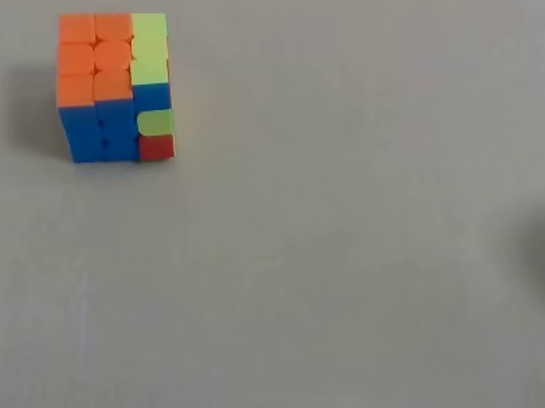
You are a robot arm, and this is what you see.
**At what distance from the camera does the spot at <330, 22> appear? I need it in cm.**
51.8 cm

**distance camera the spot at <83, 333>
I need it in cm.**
38.9 cm

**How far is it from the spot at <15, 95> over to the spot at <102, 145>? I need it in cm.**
7.6 cm

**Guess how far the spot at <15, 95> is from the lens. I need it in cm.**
46.8 cm

